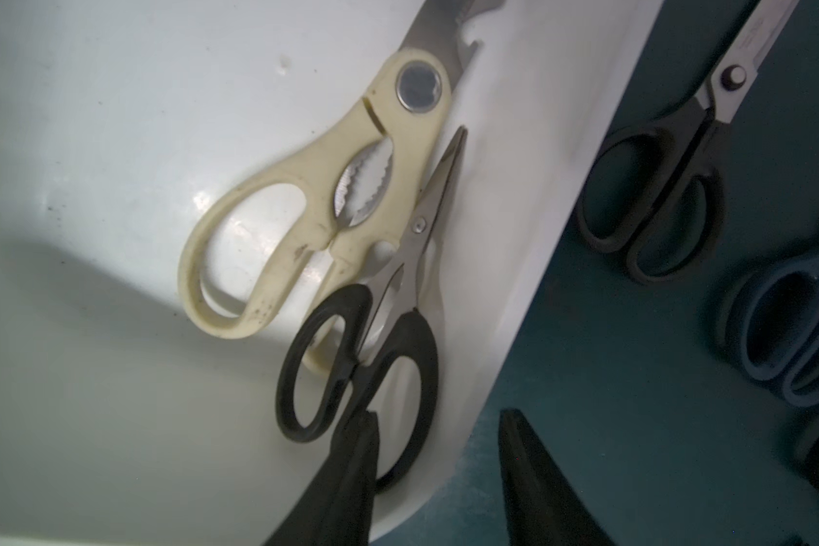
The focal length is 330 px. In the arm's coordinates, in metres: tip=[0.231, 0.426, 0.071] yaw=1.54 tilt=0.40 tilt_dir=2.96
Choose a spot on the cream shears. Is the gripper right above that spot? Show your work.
Cream shears: pixel (388, 109)
Where the gripper would land: (423, 438)
Gap right in the picture ≈ -0.012 m
Gap up in the picture ≈ 0.096 m
Picture right, in the arm's axes = (cos(yaw), sin(yaw)) = (cos(1.54), sin(1.54)) = (0.031, 1.000)
Picture up, in the arm's axes = (-sin(yaw), cos(yaw)) = (-1.000, 0.031)
Move = gap right * picture right + gap up * picture up = -0.012 * (0.031, 1.000) + 0.096 * (-1.000, 0.031) = (-0.096, -0.009) m
Goal = tip + move = (0.231, 0.426) + (-0.096, -0.009) = (0.135, 0.417) m
Length of the move = sqrt((-0.096)^2 + (-0.009)^2) = 0.096 m
Lined up (within 0.02 m)? 0.096 >= 0.02, so no
